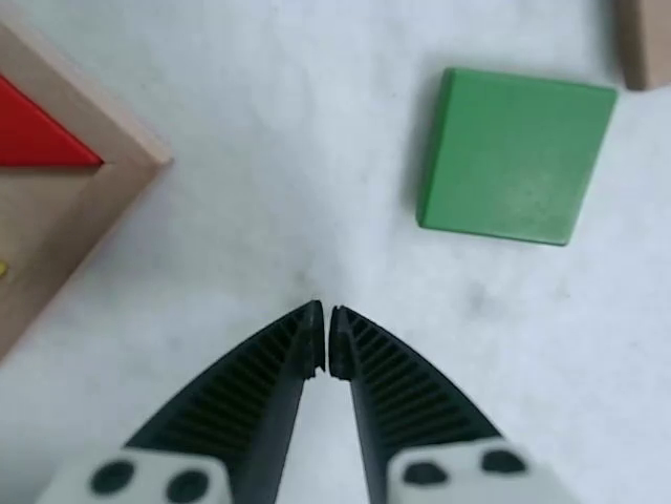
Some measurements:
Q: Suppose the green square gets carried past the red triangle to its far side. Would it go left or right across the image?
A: left
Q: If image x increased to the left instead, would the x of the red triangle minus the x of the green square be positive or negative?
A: positive
